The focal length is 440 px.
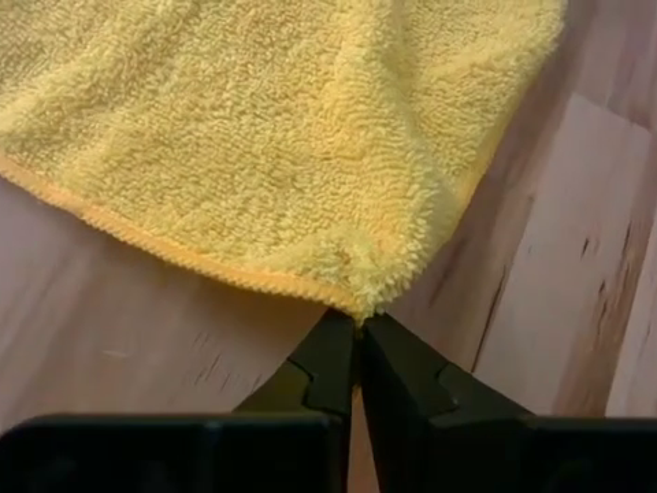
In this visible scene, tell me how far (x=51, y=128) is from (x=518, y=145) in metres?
0.151

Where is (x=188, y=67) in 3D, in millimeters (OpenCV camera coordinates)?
(-43, -54, 134)

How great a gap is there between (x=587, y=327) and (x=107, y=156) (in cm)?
15.9

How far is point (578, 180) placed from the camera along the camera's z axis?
15.8cm

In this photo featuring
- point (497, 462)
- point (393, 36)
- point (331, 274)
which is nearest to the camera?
point (497, 462)

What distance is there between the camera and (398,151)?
0.126 meters

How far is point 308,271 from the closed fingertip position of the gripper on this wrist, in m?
0.020

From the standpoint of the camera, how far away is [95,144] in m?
0.128

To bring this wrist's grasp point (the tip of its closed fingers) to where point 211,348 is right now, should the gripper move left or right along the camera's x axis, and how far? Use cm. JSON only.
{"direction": "left", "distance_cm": 4.2}

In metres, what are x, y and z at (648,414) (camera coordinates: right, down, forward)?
(0.102, 0.054, 0.141)

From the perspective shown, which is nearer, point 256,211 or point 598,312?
point 256,211

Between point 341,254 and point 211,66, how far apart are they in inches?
2.80

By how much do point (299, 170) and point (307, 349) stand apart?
0.213ft

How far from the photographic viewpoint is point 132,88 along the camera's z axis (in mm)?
132

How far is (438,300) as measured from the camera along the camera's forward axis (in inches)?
5.51

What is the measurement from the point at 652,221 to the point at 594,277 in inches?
1.32

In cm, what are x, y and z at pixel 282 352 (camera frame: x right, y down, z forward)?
(-1.4, 3.1, 12.9)

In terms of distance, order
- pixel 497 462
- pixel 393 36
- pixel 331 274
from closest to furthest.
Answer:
1. pixel 497 462
2. pixel 331 274
3. pixel 393 36

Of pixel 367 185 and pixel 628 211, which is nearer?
pixel 367 185

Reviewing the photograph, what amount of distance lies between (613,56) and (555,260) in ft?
0.295

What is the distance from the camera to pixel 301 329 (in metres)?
0.131

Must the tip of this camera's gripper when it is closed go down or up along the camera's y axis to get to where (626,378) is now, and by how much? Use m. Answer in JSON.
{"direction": "down", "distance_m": 0.023}

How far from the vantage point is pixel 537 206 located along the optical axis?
0.153 m

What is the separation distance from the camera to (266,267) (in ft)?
0.395

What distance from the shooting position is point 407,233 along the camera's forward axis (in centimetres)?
11.9

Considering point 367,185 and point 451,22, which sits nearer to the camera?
point 367,185

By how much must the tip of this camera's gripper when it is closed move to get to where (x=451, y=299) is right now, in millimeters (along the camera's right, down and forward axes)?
(30, -3, 31)
